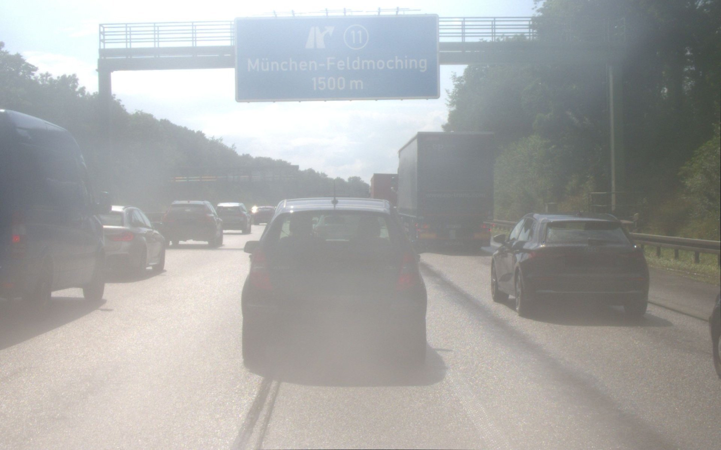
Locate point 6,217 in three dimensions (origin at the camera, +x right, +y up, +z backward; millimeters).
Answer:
(-4135, 36, -15128)

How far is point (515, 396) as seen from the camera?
10.0m

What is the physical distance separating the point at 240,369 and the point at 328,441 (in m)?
3.56

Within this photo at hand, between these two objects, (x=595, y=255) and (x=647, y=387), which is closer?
(x=647, y=387)

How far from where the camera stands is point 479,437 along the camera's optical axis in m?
8.37

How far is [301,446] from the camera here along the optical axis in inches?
321

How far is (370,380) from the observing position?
11.3 meters

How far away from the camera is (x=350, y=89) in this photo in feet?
165

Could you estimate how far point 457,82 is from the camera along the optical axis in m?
50.4

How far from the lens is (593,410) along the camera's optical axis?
31.2 ft

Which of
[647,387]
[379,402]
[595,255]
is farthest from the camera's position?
[595,255]

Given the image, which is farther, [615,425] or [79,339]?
[79,339]

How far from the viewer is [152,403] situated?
380 inches

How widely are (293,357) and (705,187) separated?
107 feet

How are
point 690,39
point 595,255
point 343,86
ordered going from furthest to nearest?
point 690,39 > point 343,86 > point 595,255

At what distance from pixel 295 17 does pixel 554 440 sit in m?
43.1

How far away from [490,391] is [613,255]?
6.72m

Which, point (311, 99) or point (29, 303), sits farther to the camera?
point (311, 99)

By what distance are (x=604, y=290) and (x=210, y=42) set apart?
116 feet

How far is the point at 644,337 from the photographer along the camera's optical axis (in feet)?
48.3

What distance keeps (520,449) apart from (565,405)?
183 cm

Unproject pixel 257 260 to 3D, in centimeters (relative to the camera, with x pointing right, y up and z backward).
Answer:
(-93, -37, -1190)

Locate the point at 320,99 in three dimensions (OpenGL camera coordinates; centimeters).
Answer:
(-149, 472, -5041)
